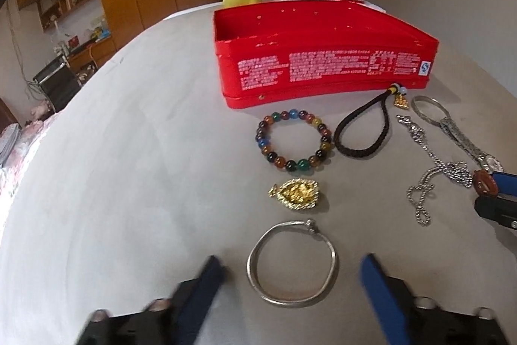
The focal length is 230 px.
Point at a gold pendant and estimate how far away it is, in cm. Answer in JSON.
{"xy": [297, 195], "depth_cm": 13.7}
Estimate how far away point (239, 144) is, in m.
0.168
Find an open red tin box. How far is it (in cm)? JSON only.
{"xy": [322, 57], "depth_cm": 17.7}
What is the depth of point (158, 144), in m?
0.174
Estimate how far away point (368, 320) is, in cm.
9.8
